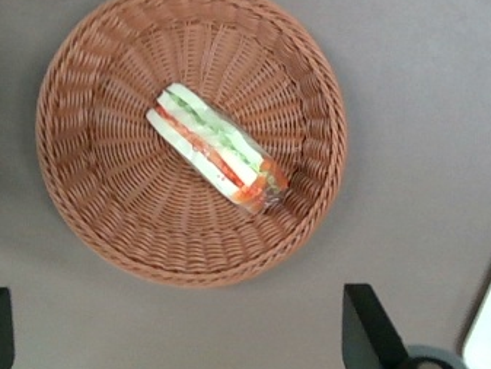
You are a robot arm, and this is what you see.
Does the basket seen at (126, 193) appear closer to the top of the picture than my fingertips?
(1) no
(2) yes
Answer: (2) yes
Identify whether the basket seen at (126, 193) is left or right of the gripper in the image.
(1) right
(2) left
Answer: (2) left
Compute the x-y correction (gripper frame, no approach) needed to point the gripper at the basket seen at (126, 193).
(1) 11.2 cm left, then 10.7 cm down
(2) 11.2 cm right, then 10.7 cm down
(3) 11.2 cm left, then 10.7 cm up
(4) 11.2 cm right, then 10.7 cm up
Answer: (1) 11.2 cm left, then 10.7 cm down
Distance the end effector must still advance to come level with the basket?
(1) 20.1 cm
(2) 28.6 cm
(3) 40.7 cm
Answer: (3) 40.7 cm
